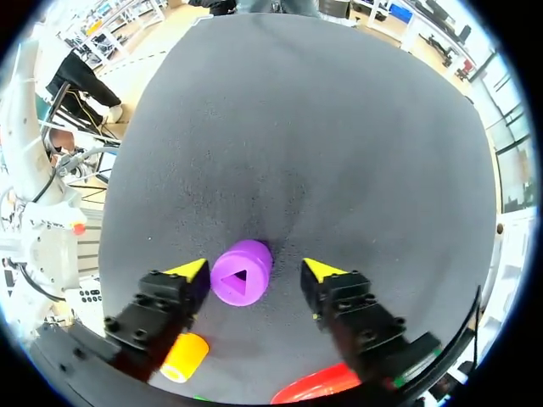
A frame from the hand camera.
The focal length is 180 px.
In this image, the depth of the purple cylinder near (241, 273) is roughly 3.4 inches.
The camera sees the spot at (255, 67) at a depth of 6.1 inches.
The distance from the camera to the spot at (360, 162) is 5.2 inches.
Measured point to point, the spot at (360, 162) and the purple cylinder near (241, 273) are 4.9 inches apart.
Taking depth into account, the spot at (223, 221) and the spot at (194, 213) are 1.0 inches apart.
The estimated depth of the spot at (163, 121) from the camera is 6.3 inches.
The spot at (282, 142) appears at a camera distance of 5.6 inches.
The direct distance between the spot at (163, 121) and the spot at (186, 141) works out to 1.8 inches.
